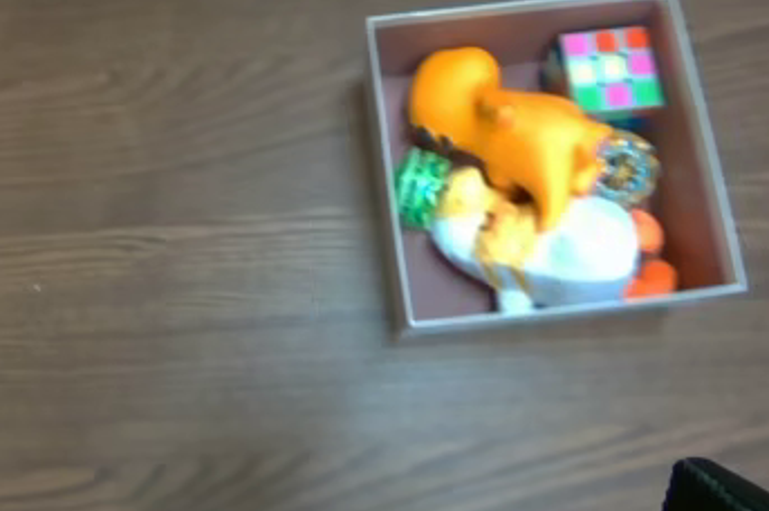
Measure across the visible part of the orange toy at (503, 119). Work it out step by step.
True span ≈ 13.3 cm
Opposite edges: (429, 58), (588, 189)
Apparent span = √((588 - 429)² + (189 - 58)²) = 206 px
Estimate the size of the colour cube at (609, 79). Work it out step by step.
True span ≈ 6.0 cm
Opposite edges: (597, 30), (619, 117)
Apparent span = √((619 - 597)² + (117 - 30)²) = 90 px
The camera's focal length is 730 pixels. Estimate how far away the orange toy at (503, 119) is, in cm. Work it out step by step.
Depth = focal length · true span / apparent span = 730 · 13.3 / 206 = 47.1 cm
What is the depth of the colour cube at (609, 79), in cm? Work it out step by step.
Depth = focal length · true span / apparent span = 730 · 6.0 / 90 = 48.7 cm
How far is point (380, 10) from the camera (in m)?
0.547
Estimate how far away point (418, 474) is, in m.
0.472
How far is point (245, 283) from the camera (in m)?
0.504
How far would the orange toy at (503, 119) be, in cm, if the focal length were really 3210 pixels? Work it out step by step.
Depth = focal length · true span / apparent span = 3210 · 13.3 / 206 = 207.2 cm
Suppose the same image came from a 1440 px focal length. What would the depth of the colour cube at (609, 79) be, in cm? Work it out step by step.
Depth = focal length · true span / apparent span = 1440 · 6.0 / 90 = 96.0 cm
